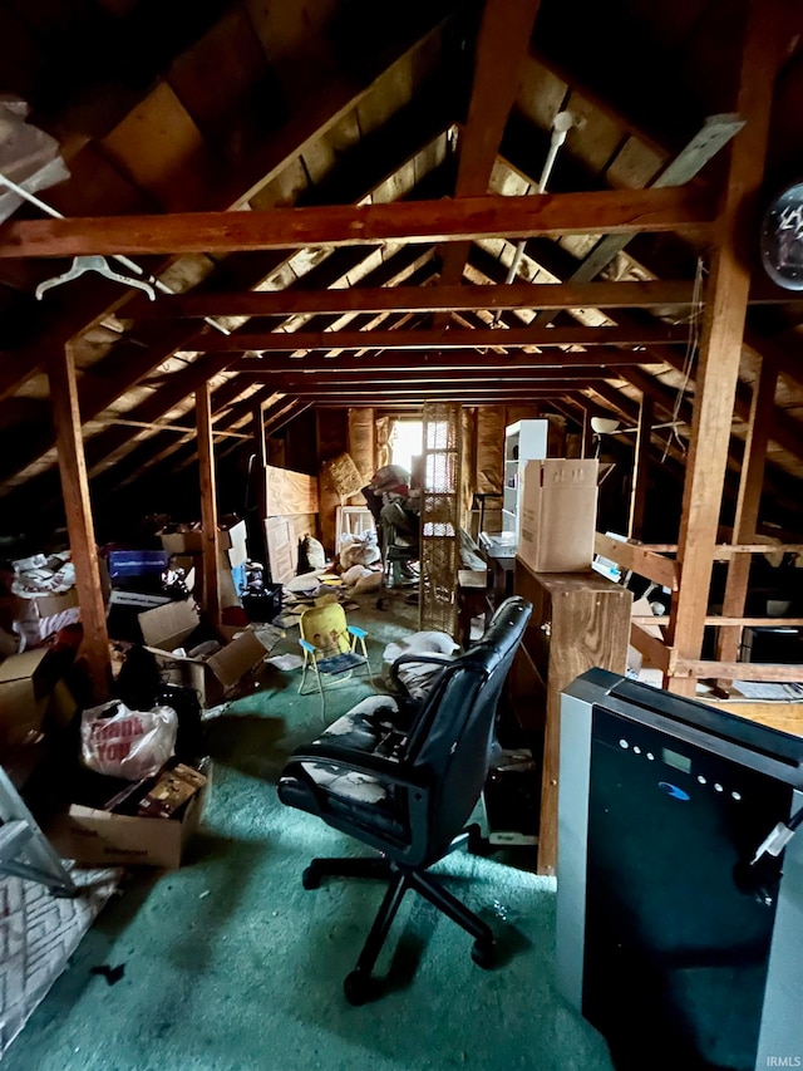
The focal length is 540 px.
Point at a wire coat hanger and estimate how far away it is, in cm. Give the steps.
Position in the image: (99, 269)
Edge pixels: (40, 283), (152, 286)
Size in pixels = √((152 − 40)² + (286 − 283)²) = 112 px
True size ≈ 36.5 cm
Distance from the camera = focal length × true size ÷ size in pixels = 540 × 36.5 ÷ 112 = 176.0 cm
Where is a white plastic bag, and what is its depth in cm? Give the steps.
Position in the image: (127, 740)
Edge pixels: (80, 741), (175, 737)
Size in pixels = √((175 − 80)² + (741 − 737)²) = 95 px
True size ≈ 35.0 cm
Distance from the camera = focal length × true size ÷ size in pixels = 540 × 35.0 ÷ 95 = 198.9 cm
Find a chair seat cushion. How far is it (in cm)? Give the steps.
Position in the image: (351, 784)
Edge pixels: (319, 812), (392, 698)
Size in pixels = √((392 − 319)² + (812 − 698)²) = 135 px
True size ≈ 37.4 cm
Distance from the camera = focal length × true size ÷ size in pixels = 540 × 37.4 ÷ 135 = 149.6 cm
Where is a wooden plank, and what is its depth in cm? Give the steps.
Position in the image: (80, 521)
Edge pixels: (58, 353), (101, 702)
Size in pixels = √((101 − 58)² + (702 − 353)²) = 352 px
True size ≈ 153.4 cm
Distance from the camera = focal length × true size ÷ size in pixels = 540 × 153.4 ÷ 352 = 235.3 cm
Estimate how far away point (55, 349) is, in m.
2.20
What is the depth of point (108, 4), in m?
1.39
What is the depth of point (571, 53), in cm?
179.5
